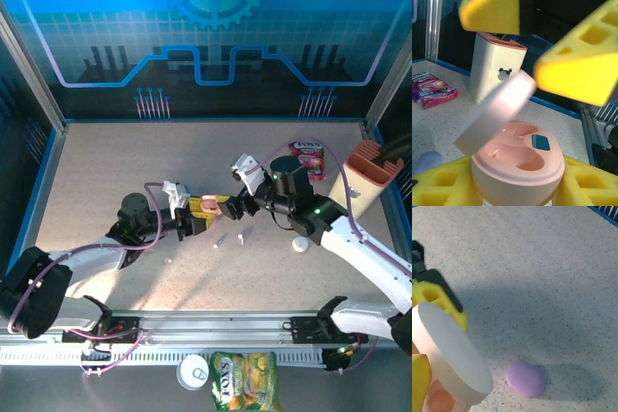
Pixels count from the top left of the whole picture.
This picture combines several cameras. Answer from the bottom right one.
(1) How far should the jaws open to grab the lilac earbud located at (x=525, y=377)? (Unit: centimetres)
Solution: 4 cm
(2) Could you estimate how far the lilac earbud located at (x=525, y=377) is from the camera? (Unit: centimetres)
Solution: 32 cm
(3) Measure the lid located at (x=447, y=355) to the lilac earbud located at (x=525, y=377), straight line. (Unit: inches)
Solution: 10 in
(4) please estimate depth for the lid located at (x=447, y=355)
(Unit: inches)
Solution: 4 in
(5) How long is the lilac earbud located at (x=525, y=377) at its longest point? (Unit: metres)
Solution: 0.06 m
